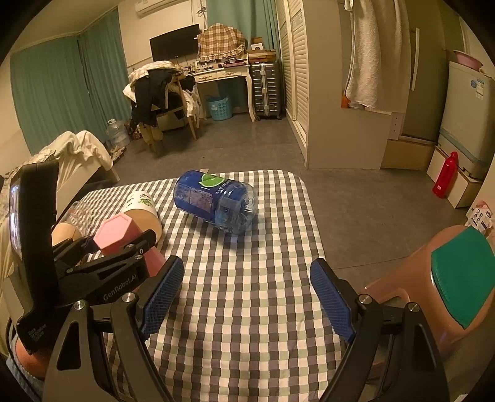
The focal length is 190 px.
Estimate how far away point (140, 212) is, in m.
0.226
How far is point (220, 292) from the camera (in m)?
0.201
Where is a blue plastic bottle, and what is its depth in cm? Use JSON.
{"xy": [225, 203], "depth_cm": 22.3}
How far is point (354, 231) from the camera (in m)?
0.846
